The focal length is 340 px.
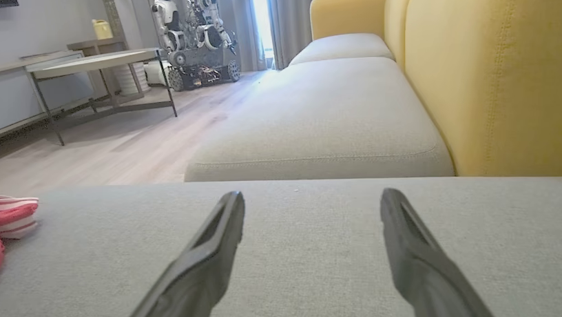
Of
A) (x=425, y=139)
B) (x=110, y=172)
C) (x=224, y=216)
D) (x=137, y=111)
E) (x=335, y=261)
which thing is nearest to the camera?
(x=224, y=216)

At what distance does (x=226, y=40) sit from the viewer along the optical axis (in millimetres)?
3478

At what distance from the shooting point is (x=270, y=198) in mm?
450

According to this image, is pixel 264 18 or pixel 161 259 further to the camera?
pixel 264 18

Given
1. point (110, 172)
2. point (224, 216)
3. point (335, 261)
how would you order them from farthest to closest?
point (110, 172) > point (335, 261) > point (224, 216)

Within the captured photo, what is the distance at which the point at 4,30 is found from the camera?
2.519 m

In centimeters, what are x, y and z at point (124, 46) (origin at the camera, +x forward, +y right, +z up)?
(322.9, -141.3, 101.9)

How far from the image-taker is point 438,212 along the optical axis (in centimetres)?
36.0

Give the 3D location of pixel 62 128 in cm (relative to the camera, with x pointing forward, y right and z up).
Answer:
(250.1, -153.3, 20.6)

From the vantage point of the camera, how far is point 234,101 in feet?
8.877

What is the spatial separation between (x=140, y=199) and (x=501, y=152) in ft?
1.886

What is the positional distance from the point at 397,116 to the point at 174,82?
306.2 centimetres

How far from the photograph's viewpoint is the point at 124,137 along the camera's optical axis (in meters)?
2.185

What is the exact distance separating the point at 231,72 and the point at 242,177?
2958mm

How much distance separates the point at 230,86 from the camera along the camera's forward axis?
3.272 m

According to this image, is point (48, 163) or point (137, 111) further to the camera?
point (137, 111)

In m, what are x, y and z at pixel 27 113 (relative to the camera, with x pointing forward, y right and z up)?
(2.346, -1.668, 0.294)

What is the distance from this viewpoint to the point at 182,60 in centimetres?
342.0

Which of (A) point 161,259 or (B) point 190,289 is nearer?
(B) point 190,289

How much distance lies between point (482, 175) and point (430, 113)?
0.327 meters

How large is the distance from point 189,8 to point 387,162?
3.423 m

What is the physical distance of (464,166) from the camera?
2.004ft

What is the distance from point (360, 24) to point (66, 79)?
2.252m
